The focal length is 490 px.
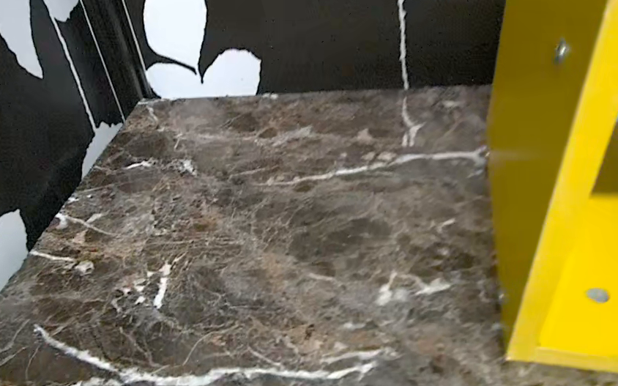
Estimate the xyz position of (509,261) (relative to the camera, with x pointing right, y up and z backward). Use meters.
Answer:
(0.102, -0.036, -0.280)

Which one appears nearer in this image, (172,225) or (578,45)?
(578,45)

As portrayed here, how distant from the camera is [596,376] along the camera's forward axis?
0.260 metres

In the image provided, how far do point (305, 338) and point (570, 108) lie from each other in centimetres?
16.6

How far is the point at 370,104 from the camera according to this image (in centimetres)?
47.5

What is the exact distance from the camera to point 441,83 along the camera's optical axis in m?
0.517

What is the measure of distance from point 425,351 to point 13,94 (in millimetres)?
376

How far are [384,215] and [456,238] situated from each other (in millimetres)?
49

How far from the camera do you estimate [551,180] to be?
0.703 ft

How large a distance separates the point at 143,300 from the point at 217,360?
0.247 ft

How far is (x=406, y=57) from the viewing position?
0.508 metres

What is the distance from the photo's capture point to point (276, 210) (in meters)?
0.375

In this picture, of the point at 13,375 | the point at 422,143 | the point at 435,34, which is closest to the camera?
the point at 13,375

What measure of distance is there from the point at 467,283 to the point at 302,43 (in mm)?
296

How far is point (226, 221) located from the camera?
1.215 feet

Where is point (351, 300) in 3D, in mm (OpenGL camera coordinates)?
(23, -63, -304)

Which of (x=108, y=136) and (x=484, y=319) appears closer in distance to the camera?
(x=484, y=319)

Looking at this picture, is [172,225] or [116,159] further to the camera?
[116,159]

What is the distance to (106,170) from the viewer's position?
0.442 meters

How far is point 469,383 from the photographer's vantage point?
0.259m

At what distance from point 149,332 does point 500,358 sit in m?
0.201

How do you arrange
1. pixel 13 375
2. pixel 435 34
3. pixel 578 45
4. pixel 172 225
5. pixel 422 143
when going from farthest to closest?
pixel 435 34, pixel 422 143, pixel 172 225, pixel 13 375, pixel 578 45

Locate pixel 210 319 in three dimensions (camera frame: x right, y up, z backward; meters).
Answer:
(-0.063, -0.075, -0.299)
